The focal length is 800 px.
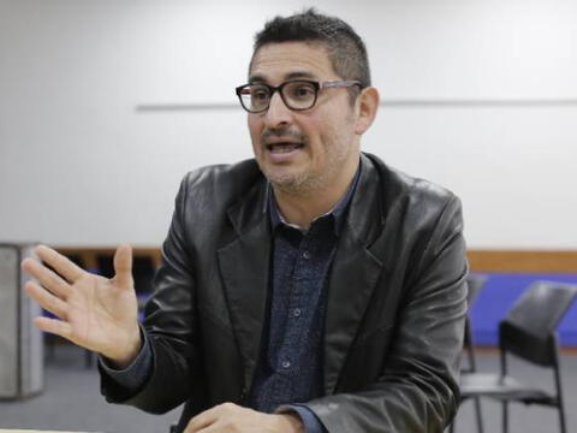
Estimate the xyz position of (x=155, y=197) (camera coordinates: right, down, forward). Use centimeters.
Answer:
(-124, -17, 744)

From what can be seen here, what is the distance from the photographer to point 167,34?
751 centimetres

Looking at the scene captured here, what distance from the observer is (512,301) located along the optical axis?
23.2ft

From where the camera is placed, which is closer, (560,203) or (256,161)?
(256,161)

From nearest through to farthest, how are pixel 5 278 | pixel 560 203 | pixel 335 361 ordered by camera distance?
pixel 335 361, pixel 5 278, pixel 560 203

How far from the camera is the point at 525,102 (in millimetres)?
7144

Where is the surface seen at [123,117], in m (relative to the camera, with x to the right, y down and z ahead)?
(-1.57, -0.94, 7.51)

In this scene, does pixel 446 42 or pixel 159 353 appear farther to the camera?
pixel 446 42

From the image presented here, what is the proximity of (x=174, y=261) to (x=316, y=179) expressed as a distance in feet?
1.27

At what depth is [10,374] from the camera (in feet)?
16.2

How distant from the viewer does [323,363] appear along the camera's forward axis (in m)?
1.61

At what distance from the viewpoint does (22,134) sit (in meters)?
7.62

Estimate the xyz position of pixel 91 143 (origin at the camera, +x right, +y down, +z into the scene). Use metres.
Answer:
(-1.87, -0.69, 7.54)

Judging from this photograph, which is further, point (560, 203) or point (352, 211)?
point (560, 203)

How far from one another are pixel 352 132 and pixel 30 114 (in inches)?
256

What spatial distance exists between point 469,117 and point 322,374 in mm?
5886

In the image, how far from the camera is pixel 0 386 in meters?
4.93

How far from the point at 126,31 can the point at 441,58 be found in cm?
294

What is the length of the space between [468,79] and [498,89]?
0.28 m

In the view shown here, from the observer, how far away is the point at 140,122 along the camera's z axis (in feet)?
24.6

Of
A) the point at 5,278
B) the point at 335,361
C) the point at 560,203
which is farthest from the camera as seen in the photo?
the point at 560,203

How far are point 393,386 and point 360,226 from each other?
1.19 ft

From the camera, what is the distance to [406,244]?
164 centimetres
